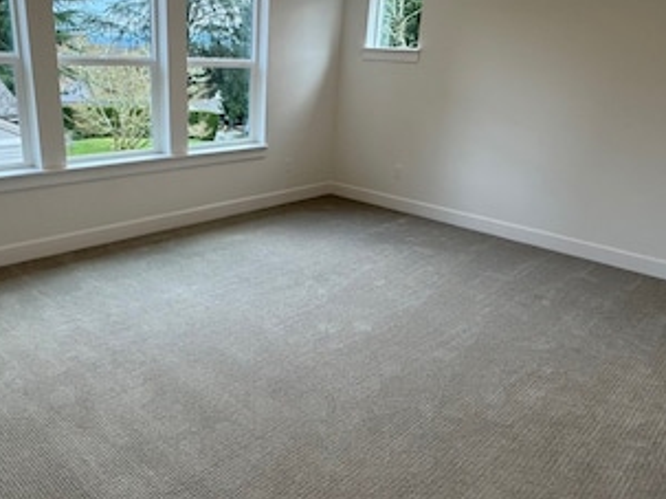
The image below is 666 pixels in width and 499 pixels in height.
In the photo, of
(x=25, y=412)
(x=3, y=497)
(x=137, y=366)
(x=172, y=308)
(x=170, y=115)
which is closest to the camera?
(x=3, y=497)

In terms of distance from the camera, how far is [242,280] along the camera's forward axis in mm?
3578

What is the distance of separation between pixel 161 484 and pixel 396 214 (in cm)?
381

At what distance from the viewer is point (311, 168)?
5.62 m

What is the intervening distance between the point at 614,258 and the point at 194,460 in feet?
11.6

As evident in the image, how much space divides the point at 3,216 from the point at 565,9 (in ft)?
13.5

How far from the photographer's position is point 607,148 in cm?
423

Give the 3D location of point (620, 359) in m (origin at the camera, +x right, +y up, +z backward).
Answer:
(1.44, -0.56, -3.01)

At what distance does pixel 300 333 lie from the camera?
2973 mm

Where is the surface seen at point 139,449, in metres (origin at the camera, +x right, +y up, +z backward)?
(-0.72, -0.74, -2.02)

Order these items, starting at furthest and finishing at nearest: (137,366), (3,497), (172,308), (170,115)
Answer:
(170,115) → (172,308) → (137,366) → (3,497)

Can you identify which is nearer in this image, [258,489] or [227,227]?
[258,489]

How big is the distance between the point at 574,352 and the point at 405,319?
87 centimetres

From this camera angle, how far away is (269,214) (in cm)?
505

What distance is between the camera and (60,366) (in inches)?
97.3

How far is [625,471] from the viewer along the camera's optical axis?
2186 mm

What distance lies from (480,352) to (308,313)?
936 mm

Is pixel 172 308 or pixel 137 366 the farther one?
pixel 172 308

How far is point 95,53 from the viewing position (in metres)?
3.74

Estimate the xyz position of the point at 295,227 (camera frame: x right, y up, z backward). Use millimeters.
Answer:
(-344, 180, -4729)

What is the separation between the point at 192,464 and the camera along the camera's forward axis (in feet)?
6.48

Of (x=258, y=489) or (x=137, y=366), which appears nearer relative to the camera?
(x=258, y=489)

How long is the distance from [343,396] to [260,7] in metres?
3.55
